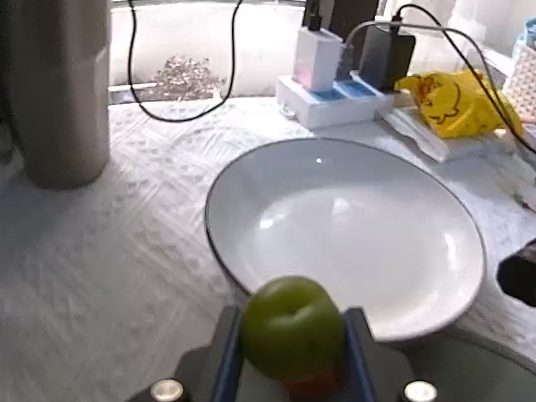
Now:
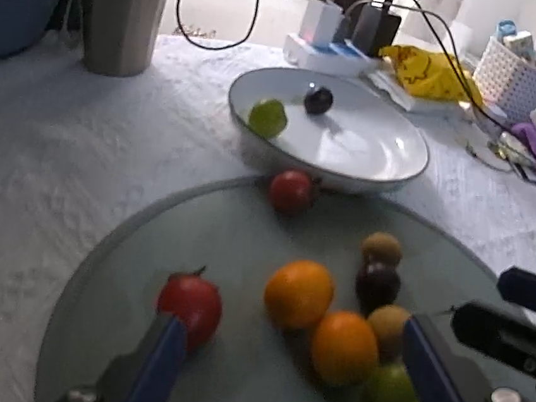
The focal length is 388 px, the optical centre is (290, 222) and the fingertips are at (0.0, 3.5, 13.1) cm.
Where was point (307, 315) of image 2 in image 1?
out of view
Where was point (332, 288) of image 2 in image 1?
out of view
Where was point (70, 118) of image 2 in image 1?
[14, 272]
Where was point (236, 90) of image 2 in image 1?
[214, 205]
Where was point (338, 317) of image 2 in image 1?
out of view
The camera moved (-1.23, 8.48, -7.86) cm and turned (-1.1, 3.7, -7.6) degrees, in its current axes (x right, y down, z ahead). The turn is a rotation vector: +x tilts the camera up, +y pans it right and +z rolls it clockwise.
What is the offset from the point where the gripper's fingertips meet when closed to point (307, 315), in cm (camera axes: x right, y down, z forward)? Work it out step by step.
In image 1: out of view, so can't triangulate
Estimated depth ≈ 18.0 cm
Right of the camera = (x − centre x) × depth ÷ focal length = (307 − 290) × 18.0 ÷ 388 = 0.8 cm
Down from the camera = (y − centre y) × depth ÷ focal length = (315 − 222) × 18.0 ÷ 388 = 4.3 cm
Offset = (right, down, depth) − fingertips = (0.8, 4.3, 18.0) − (0.0, 3.5, 13.1) = (0.8, 0.8, 4.9) cm
Between the fingers? no
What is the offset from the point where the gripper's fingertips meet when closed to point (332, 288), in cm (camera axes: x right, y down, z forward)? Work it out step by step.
In image 1: out of view, so can't triangulate
Estimated depth ≈ 19.1 cm
Right of the camera = (x − centre x) × depth ÷ focal length = (332 − 290) × 19.1 ÷ 388 = 2.1 cm
Down from the camera = (y − centre y) × depth ÷ focal length = (288 − 222) × 19.1 ÷ 388 = 3.2 cm
Offset = (right, down, depth) − fingertips = (2.1, 3.2, 19.1) − (0.0, 3.5, 13.1) = (2.1, -0.3, 6.0) cm
Between the fingers? no
